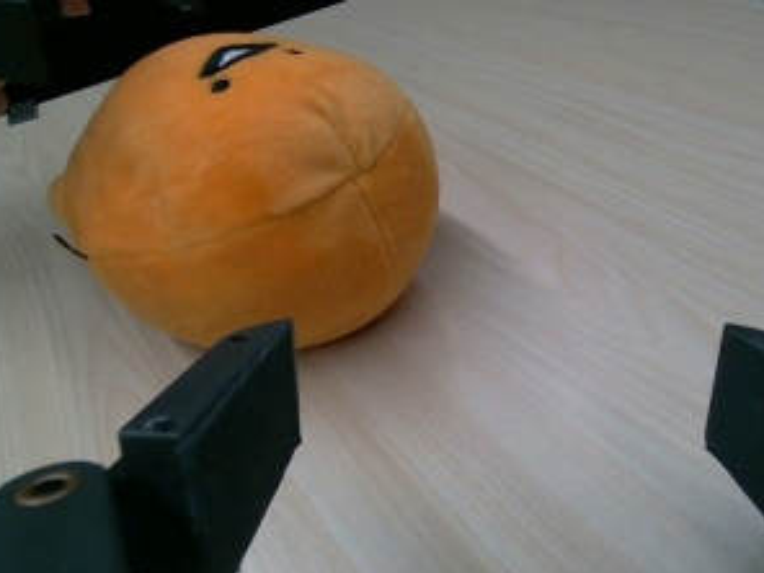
Could you tell me the width of the plush (cm)?
11.3 centimetres
Work out how far the plush is from the camera's viewpoint. Answer in cm.
15.9 centimetres
